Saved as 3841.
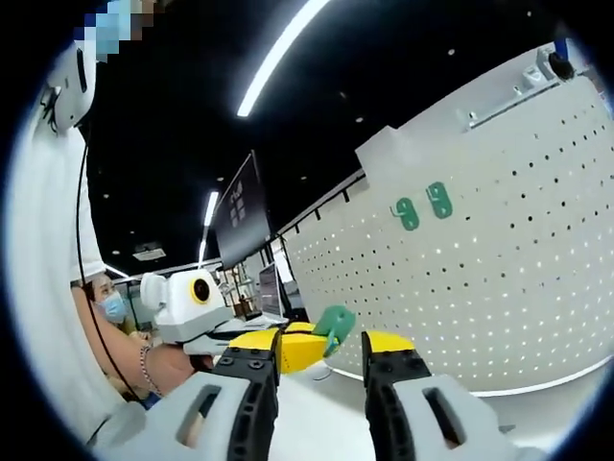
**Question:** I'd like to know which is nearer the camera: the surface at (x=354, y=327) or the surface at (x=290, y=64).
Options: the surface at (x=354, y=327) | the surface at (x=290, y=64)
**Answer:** the surface at (x=354, y=327)

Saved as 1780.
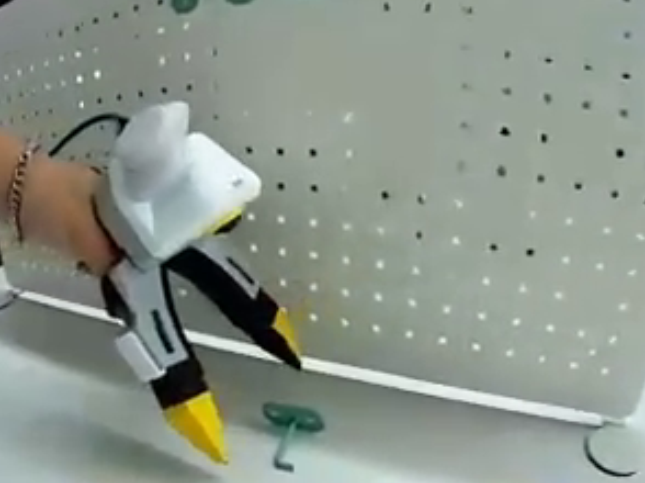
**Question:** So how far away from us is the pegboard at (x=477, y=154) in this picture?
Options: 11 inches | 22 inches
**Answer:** 11 inches

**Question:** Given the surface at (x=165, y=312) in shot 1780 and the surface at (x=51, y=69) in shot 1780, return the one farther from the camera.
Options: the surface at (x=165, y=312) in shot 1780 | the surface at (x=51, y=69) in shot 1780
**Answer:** the surface at (x=51, y=69) in shot 1780

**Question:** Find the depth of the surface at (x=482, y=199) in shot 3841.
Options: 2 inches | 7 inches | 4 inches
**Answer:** 7 inches

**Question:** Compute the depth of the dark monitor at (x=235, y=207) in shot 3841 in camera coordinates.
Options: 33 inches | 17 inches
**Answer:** 33 inches

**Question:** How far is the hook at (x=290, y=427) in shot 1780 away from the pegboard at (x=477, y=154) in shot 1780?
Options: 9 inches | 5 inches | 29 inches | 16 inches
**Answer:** 9 inches

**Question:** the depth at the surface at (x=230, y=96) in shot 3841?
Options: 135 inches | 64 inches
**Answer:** 64 inches

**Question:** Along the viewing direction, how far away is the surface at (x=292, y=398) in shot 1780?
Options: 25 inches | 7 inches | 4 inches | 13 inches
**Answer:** 13 inches

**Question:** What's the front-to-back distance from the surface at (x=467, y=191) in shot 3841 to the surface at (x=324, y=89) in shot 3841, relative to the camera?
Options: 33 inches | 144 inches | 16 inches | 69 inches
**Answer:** 69 inches

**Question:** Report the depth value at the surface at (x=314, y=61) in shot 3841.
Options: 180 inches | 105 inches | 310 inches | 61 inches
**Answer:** 61 inches

